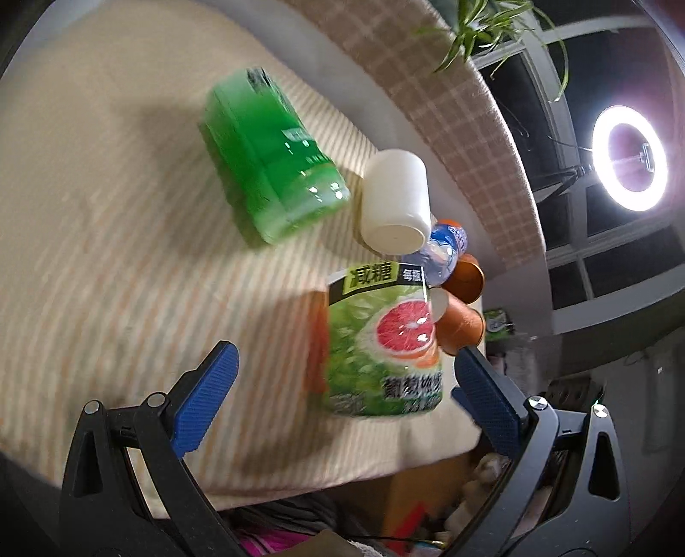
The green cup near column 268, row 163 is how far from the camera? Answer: The green cup near column 268, row 163 sits about 14.0 centimetres away.
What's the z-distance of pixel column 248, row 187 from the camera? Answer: Roughly 15.0 centimetres from the viewpoint.
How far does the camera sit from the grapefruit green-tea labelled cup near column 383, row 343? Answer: It's roughly 14.7 centimetres from the lens.
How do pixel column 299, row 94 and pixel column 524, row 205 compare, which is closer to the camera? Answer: Pixel column 299, row 94 is closer to the camera.
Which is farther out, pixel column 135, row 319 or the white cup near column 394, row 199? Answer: The white cup near column 394, row 199 is deeper.
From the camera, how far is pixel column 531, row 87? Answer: 71.6 centimetres from the camera.
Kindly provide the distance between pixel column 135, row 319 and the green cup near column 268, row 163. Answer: 11.7 centimetres or so.
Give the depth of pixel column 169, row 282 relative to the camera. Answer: Looks like 12.8 centimetres.
